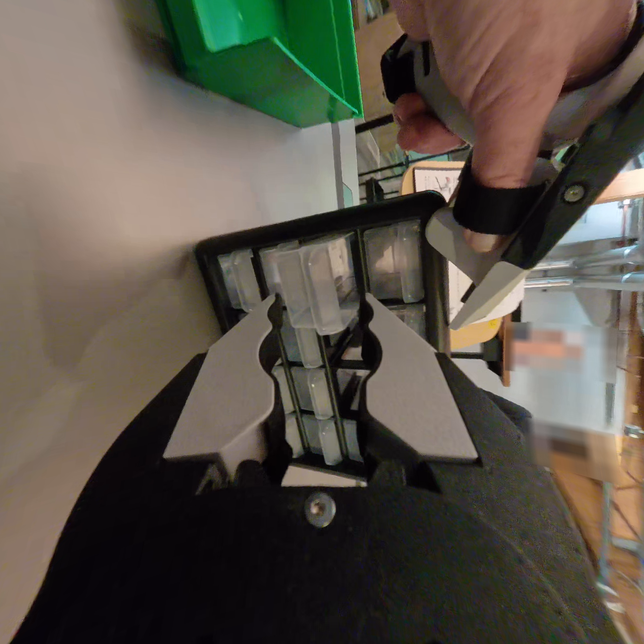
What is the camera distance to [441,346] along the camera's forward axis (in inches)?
7.69

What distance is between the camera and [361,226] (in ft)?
0.611

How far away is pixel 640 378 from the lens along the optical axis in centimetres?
312.0

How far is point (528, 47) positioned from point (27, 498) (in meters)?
0.308

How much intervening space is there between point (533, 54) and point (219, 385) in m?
0.152

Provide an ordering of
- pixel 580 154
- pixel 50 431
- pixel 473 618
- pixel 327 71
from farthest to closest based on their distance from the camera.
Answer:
pixel 327 71
pixel 50 431
pixel 580 154
pixel 473 618

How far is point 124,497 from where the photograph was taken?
0.178ft

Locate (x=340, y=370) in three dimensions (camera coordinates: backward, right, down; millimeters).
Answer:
(-264, 18, 47)

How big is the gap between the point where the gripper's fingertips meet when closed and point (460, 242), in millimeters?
85

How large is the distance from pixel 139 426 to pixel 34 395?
5.75 inches

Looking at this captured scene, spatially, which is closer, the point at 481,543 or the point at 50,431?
the point at 481,543

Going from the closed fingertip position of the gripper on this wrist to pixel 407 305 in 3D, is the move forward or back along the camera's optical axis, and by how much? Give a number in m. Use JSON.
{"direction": "forward", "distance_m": 0.049}

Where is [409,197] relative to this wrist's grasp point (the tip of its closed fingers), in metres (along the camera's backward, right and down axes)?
(-0.017, 0.055, -0.064)

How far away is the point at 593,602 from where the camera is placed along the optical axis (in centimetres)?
4.2

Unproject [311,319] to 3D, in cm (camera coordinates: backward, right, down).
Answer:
(-20.3, -0.8, -0.2)

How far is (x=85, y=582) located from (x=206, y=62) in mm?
316

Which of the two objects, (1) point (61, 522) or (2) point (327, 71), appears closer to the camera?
(1) point (61, 522)

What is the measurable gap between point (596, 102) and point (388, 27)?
12.415 feet

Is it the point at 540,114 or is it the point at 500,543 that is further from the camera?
the point at 540,114

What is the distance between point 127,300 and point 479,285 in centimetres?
23.8

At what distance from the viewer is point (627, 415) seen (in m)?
3.301

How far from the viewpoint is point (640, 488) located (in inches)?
147.30

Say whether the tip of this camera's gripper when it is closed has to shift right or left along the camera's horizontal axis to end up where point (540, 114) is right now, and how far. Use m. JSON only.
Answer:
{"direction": "right", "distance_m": 0.084}

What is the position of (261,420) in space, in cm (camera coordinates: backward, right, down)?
(-6.9, -1.5, 2.5)

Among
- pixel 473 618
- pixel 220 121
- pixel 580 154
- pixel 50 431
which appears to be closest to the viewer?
pixel 473 618

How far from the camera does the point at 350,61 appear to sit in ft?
1.336

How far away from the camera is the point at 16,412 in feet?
0.482
